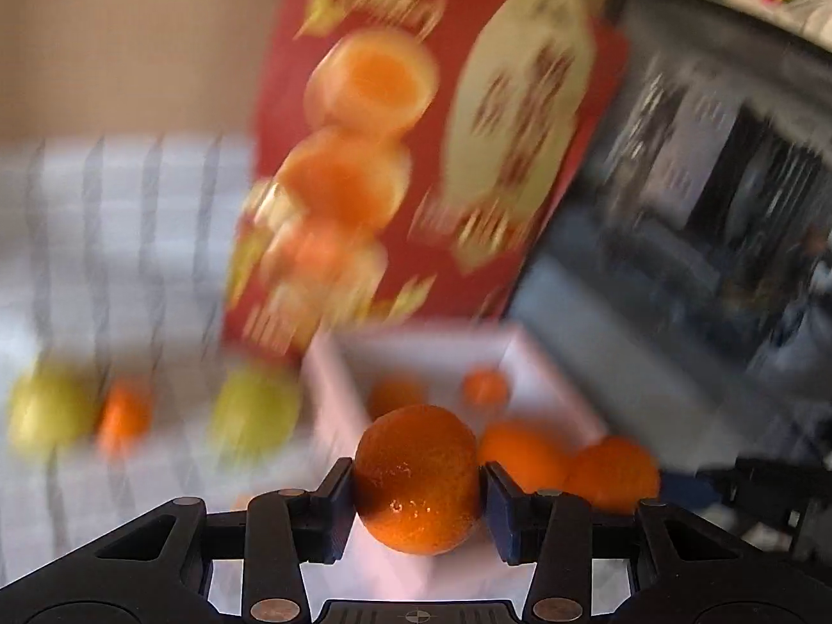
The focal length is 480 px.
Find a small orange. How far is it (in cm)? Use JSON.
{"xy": [416, 471], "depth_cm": 12.8}
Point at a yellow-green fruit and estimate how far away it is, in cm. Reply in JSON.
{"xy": [53, 408], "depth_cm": 22.5}
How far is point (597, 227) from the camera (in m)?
0.463
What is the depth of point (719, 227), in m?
0.329
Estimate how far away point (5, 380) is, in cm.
23.4
